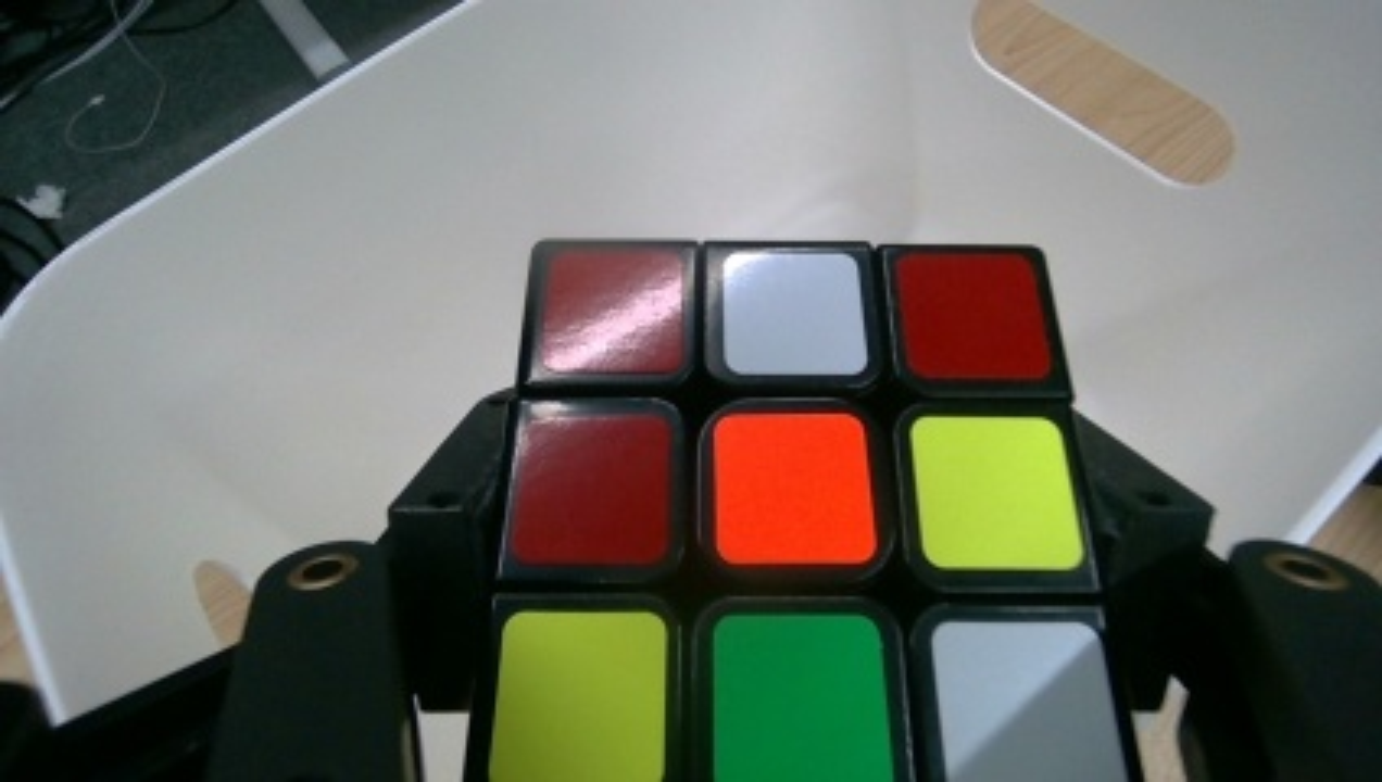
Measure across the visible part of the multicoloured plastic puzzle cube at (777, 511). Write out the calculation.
Actual span ≈ 5.8 cm
Endpoints: (503, 511), (1090, 511)
Span in the image = 1090 - 503 = 587 px
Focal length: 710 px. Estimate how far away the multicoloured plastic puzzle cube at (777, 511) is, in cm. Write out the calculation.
Depth = focal length · actual span / span in the image = 710 · 5.8 / 587 = 7.0 cm
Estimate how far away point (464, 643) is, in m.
0.073
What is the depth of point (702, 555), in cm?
6.8
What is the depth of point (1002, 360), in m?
0.076
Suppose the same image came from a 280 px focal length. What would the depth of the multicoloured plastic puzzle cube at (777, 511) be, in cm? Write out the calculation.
Depth = focal length · actual span / span in the image = 280 · 5.8 / 587 = 2.8 cm
